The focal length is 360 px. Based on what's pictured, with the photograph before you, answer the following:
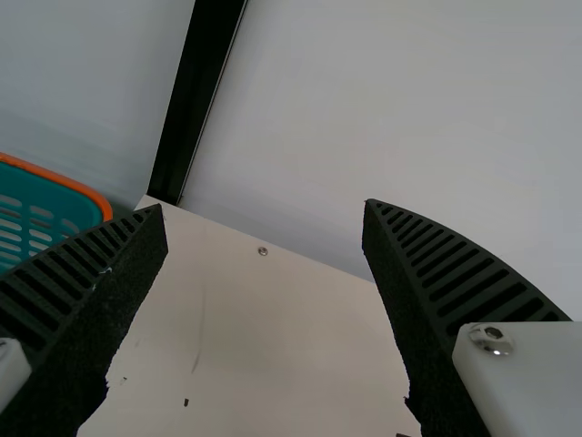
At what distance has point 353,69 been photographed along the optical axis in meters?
0.396

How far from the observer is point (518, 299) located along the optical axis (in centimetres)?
8.0

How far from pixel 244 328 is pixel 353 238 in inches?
8.72

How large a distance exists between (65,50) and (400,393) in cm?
56.2

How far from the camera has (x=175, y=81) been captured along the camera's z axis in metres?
0.377

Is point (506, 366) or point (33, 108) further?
point (33, 108)

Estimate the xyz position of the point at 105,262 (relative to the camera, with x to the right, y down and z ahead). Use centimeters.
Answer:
(-5.1, 1.4, 9.7)

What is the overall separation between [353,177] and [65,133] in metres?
0.378

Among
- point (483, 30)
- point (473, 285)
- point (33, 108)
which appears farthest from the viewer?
point (33, 108)

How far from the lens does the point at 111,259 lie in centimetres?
9.7

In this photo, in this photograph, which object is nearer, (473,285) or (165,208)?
(473,285)

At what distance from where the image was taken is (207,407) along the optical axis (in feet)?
1.102

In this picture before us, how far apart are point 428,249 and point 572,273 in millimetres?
619

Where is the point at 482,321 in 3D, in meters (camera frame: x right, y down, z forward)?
(0.042, 0.024, 0.077)

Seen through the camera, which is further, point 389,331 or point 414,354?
point 389,331

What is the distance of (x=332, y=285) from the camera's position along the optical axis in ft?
1.660

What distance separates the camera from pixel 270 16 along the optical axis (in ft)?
1.210

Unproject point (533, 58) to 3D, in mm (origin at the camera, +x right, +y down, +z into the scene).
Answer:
(261, -166, 378)

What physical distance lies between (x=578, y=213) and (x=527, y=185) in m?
0.095

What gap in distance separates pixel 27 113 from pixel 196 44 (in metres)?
0.252

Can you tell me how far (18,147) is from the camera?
0.469 m

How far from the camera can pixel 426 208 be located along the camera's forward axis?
0.505 metres

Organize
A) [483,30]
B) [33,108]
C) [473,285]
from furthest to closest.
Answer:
1. [33,108]
2. [483,30]
3. [473,285]
